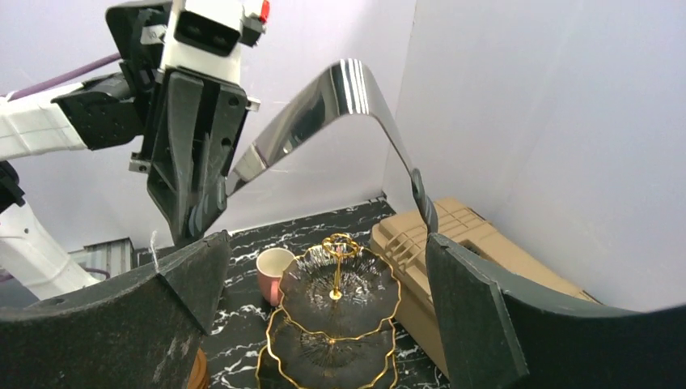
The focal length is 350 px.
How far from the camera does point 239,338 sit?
2.265ft

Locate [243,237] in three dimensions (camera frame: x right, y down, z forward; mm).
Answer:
(-263, 104, 918)

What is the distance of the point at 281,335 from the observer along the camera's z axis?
21.98 inches

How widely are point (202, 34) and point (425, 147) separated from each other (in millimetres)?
764

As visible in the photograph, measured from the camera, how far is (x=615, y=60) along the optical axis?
539 millimetres

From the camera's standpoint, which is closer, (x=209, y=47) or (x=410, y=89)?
(x=209, y=47)

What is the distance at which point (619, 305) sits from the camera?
588 millimetres

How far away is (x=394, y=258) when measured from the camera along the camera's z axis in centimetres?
65.5

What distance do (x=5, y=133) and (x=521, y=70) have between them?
77.7 centimetres

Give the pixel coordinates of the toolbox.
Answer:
[469,244]

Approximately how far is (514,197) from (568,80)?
24.7 cm

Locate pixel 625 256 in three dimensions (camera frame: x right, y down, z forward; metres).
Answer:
(0.465, 0.096, 0.571)

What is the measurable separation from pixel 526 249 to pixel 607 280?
0.158 meters

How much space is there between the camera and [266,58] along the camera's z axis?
77.1 cm

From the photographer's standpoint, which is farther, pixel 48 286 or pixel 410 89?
pixel 410 89

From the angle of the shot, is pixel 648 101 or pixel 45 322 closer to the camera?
pixel 45 322

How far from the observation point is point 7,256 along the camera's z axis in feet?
1.452

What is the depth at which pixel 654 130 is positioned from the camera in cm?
51.3
